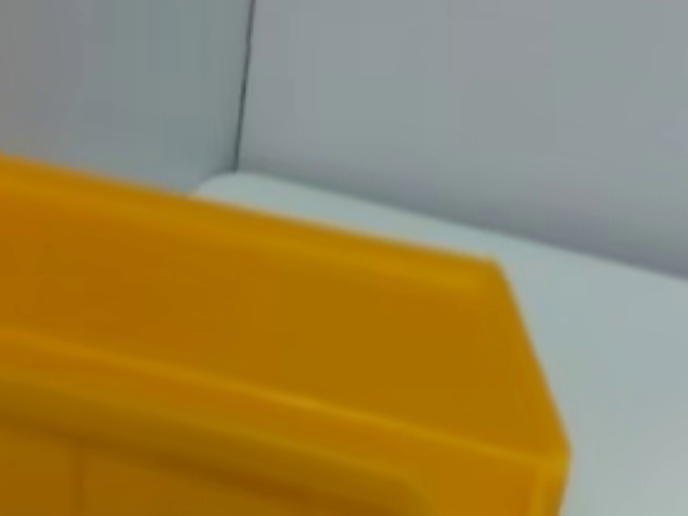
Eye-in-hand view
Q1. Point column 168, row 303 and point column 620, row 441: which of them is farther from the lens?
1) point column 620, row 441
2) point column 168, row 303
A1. 1

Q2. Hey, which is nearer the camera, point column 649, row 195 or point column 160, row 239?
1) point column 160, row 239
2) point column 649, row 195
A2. 1

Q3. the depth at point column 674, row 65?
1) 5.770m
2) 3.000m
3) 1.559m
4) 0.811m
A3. 4

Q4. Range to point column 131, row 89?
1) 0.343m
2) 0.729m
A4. 2

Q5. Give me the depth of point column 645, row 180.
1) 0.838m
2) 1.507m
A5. 1

